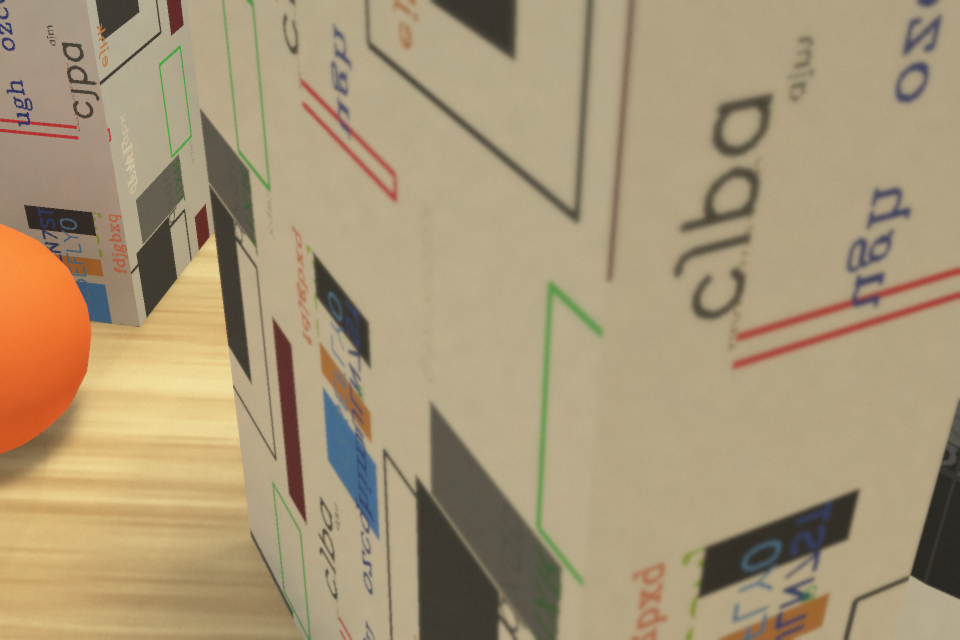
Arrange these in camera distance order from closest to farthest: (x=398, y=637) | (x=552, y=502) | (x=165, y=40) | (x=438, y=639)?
(x=552, y=502) < (x=438, y=639) < (x=398, y=637) < (x=165, y=40)

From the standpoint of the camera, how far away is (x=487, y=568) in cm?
18.0

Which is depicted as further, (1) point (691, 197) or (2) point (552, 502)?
(2) point (552, 502)

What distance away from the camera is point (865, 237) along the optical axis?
0.469 ft

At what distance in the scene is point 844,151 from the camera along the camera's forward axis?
0.440 ft

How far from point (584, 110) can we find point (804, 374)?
0.048 metres

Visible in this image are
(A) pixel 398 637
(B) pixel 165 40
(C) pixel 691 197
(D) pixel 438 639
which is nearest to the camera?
(C) pixel 691 197

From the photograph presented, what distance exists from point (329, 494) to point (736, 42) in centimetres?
15.7

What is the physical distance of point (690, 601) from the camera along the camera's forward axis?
16.4 centimetres

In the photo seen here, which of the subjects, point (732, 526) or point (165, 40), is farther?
point (165, 40)

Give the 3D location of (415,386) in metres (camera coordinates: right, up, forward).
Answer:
(-0.010, -0.010, 0.189)

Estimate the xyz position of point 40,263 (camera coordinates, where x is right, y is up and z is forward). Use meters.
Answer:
(-0.126, 0.016, 0.356)

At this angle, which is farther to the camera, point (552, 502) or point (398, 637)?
point (398, 637)

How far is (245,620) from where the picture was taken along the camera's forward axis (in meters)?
0.319

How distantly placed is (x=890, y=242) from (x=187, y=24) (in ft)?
1.136

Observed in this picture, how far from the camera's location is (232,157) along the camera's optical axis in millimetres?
258

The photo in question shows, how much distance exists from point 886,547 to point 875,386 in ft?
0.110

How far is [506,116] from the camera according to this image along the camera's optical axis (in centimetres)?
13.9

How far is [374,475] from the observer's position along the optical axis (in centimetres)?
22.0

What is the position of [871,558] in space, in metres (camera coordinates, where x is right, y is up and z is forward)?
(0.057, -0.035, 0.180)

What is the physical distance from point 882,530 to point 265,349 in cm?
14.4

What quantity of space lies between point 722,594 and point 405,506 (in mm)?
62

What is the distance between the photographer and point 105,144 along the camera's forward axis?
39.4cm
